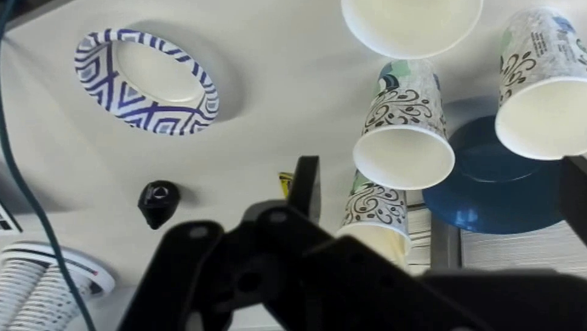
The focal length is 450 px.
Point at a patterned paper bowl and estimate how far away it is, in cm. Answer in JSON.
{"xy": [144, 78], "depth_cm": 53.5}
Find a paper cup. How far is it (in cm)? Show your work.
Location: (558, 117)
Endpoints: (556, 159), (567, 19)
Size in pixels = √((567 - 556)² + (159 - 19)²) = 140 px
Physical size ≈ 12.2 cm
Depth = focal length × physical size / size in pixels = 450 × 12.2 / 140 = 39.2 cm
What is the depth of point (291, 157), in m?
0.62
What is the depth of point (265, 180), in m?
0.67
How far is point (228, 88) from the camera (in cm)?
53.4
